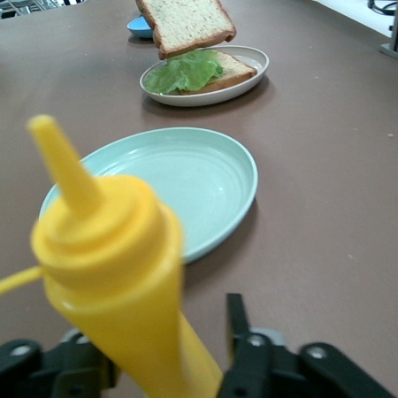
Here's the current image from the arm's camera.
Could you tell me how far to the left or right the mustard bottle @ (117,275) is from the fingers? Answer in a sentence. Measured sideways from the fingers, the position of the mustard bottle @ (117,275) is 1.2 cm to the left.
